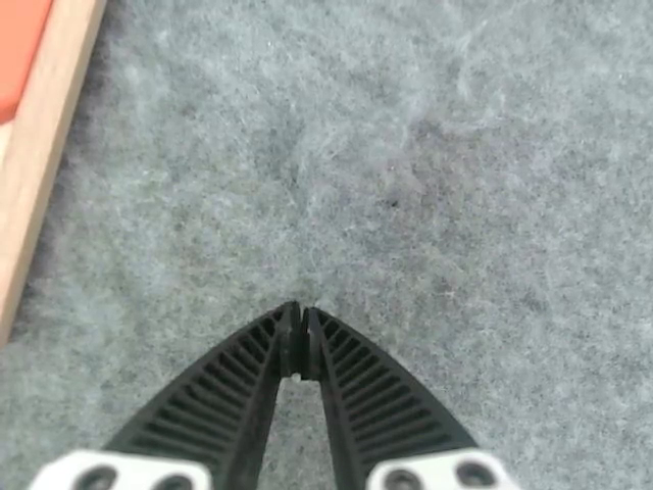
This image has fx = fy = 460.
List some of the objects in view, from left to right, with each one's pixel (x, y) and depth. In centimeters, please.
1. orange plastic piece: [22, 22], 12.0 cm
2. wooden tray: [32, 142], 11.8 cm

